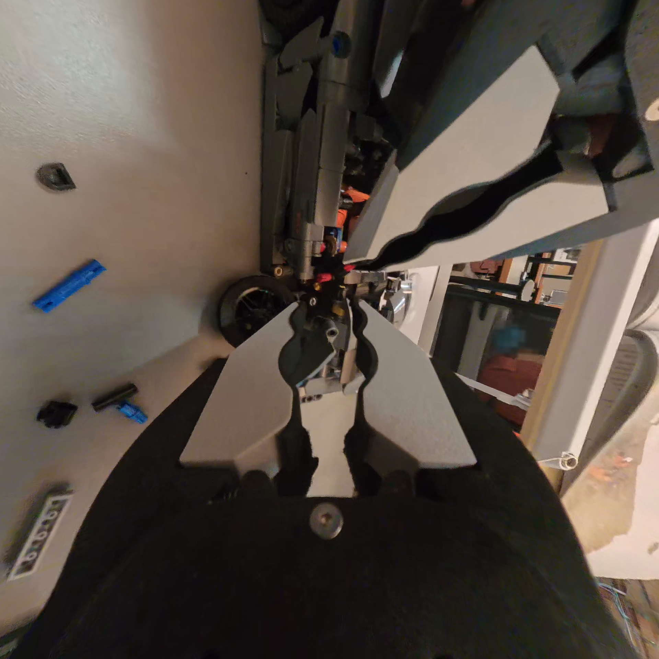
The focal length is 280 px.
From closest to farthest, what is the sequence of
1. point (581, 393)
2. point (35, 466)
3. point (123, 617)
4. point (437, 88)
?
point (123, 617), point (437, 88), point (35, 466), point (581, 393)

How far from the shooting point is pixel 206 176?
0.423 feet

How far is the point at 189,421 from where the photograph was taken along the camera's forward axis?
7.1cm

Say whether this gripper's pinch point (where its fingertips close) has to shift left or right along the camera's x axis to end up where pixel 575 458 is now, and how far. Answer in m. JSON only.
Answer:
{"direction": "right", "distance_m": 0.177}

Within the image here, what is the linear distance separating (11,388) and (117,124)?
101mm

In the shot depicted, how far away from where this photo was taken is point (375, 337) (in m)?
0.104

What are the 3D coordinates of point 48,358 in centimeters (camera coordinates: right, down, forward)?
(-10.3, 1.1, 10.2)

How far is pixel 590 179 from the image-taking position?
0.285 feet

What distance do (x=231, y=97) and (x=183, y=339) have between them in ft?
0.385

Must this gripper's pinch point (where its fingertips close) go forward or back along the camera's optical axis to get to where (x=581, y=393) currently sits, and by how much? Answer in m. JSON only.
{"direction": "forward", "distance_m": 0.045}

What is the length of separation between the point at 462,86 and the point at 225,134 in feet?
0.348

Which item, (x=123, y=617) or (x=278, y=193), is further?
(x=278, y=193)

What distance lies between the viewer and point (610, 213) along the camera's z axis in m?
0.094

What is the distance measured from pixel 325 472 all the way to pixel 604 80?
318 millimetres

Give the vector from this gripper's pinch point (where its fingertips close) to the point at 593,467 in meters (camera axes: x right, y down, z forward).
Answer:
(0.208, 0.124, 0.066)

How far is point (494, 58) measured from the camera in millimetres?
66

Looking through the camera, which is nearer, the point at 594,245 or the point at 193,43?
the point at 193,43

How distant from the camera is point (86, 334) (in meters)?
0.109

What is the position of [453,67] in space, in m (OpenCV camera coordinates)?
(0.031, -0.065, 0.069)

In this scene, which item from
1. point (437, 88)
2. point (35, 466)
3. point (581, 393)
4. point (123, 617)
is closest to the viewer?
point (123, 617)

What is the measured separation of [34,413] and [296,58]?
17.9 cm

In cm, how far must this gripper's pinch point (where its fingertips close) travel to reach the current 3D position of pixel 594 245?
20.8

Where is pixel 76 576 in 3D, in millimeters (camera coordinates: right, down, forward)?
(-42, 41, 46)

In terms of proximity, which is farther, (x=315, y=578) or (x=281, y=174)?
(x=281, y=174)

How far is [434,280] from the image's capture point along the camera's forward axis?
1.294ft

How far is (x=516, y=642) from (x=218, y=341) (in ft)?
0.495

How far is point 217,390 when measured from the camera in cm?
8.1
